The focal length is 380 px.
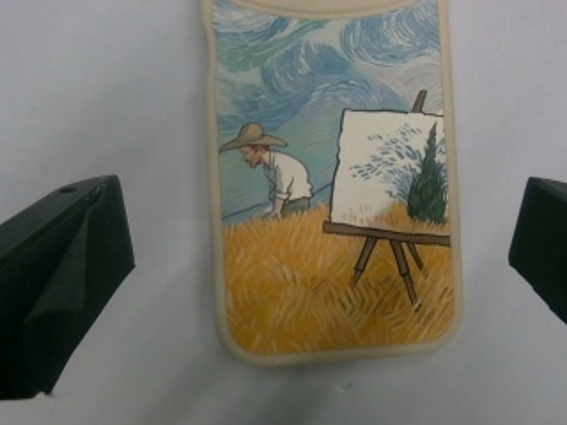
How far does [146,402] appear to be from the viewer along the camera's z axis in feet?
0.42

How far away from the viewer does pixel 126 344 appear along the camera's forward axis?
0.13 meters

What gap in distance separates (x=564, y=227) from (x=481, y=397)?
88mm

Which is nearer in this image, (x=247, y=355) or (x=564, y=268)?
(x=564, y=268)

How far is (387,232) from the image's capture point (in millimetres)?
119

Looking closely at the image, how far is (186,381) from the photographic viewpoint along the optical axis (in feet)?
0.42

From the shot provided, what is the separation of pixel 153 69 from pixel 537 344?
165 millimetres

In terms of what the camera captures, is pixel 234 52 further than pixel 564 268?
Yes

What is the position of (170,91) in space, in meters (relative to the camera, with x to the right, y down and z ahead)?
(-0.037, -0.040, 0.129)

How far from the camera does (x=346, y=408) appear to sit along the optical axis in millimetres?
130

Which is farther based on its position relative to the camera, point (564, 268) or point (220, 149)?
point (220, 149)

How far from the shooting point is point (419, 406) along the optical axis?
13.0cm

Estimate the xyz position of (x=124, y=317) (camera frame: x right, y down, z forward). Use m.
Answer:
(-0.052, 0.035, 0.129)

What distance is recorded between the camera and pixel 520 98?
0.13 m

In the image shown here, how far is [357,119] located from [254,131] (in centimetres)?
3.2

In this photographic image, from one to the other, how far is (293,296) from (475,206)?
0.07m

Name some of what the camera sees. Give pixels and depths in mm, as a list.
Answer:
- phone case (335, 204): 118 mm

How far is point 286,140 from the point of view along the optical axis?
0.389ft
